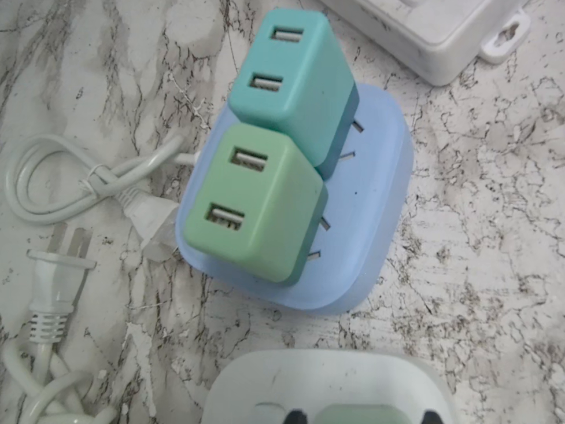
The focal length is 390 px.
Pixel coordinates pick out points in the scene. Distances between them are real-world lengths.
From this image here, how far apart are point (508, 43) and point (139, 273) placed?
0.705 feet

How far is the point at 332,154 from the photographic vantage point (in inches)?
5.91

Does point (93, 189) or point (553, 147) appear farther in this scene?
point (93, 189)

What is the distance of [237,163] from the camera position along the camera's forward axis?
0.124 meters

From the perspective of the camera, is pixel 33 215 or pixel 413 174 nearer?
pixel 413 174

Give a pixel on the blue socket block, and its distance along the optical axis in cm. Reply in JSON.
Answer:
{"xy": [376, 194], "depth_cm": 14.8}

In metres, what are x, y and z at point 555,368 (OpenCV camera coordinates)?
(0.102, 0.055, 0.128)

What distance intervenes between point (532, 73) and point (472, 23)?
0.127 feet

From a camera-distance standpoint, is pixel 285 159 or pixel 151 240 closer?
pixel 285 159

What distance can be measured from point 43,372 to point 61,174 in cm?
10.9

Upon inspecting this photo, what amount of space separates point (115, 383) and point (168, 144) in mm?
112

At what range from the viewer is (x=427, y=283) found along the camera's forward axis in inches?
6.19

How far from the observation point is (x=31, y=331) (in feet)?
0.795

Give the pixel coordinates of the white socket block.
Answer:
(329,373)

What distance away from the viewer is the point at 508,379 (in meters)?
0.135

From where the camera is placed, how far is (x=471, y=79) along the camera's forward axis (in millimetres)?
174

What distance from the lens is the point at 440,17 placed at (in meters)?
0.158

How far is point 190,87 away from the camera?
0.248m

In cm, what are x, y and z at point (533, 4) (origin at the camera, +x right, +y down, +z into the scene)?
(12.3, -9.6, 17.1)
